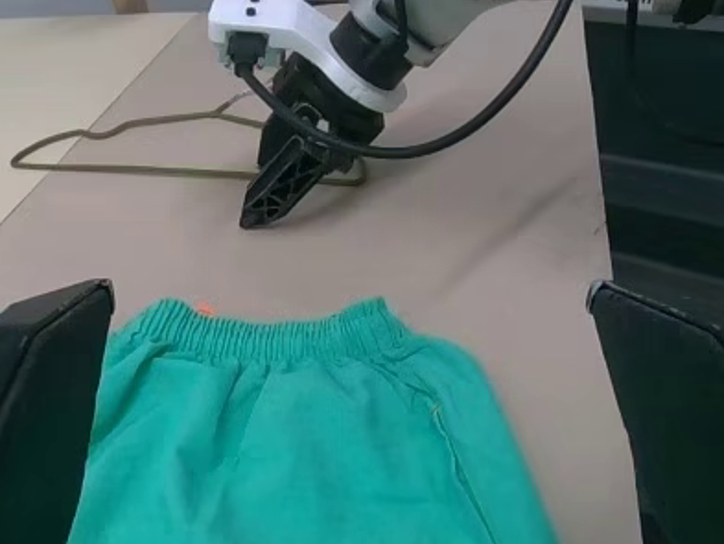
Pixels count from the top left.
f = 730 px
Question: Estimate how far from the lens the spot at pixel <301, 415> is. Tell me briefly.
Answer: 0.302 m from the camera.

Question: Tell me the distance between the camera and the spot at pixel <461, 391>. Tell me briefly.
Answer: Depth: 0.307 m.

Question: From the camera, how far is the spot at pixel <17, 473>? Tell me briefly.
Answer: Maybe 0.066 m.

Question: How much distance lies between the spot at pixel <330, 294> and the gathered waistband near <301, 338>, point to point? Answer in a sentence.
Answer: I get 0.050 m.

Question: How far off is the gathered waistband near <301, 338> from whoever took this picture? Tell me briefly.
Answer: Maybe 0.338 m.

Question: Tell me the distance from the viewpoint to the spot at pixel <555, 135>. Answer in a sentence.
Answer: Its depth is about 0.485 m.

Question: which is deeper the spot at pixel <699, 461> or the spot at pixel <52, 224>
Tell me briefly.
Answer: The spot at pixel <52, 224>.

